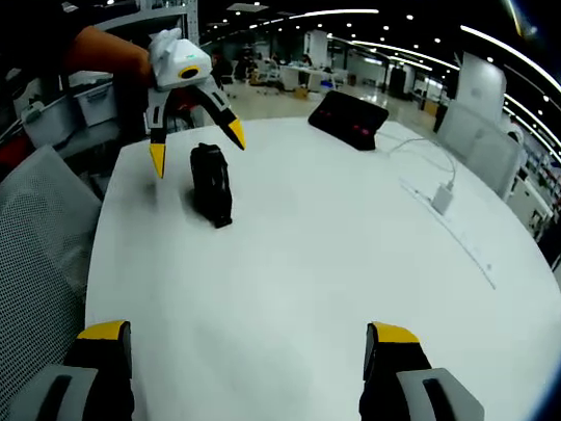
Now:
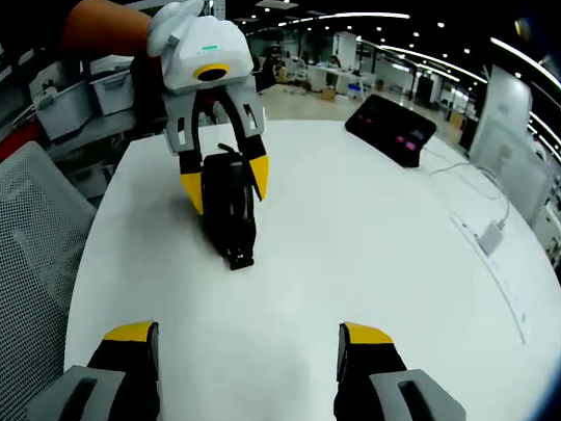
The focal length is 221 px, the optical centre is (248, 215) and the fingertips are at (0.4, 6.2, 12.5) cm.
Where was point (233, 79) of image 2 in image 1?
[202, 79]
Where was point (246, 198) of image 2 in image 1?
[223, 175]
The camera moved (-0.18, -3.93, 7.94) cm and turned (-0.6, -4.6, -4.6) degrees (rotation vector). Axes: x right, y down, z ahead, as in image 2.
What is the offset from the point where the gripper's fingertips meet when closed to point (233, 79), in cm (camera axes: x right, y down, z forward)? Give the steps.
Same point in image 1: (202, 79)
Lens distortion: too large to triangulate
Estimated depth ≈ 17.2 cm
Right of the camera ≈ -1.4 cm
Down from the camera ≈ -12.3 cm
From the fingertips = (right, down, depth) - fingertips = (-1.4, -12.3, 17.2) - (0.4, 6.2, 12.5) = (-1.8, -18.5, 4.7) cm
Would closing now pinch that exact spot? no
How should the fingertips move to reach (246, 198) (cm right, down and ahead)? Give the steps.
Same point in image 1: (223, 175)
Lens distortion: small
Corrected for the turn = (223, 175) rotated by (0.6, 4.6, 4.6) degrees = (244, 172)
Shift in y = 172 - 198 = -26 px
Pixels from centre = 172 - 215 = -43 px
Depth = (focal length * move down - pixels from centre * move ahead) / shift = (221 * (-3.93) - (-43) * 7.94) / (-26) = (-868.53 - (-341.42)) / (-26) = -527.11 / (-26) = 20.3 cm
Right of the camera = (x - centre x) * depth / focal length = (246 - 248) * 20.3 / 221 = -0.2 cm
Down from the camera = (y - centre y) * depth / focal length = (198 - 215) * 20.3 / 221 = -1.6 cm
From the fingertips = (right, down, depth) - fingertips = (-0.2, -1.6, 20.3) - (0.4, 6.2, 12.5) = (-0.6, -7.8, 7.8) cm
Would closing now pinch that exact spot? no
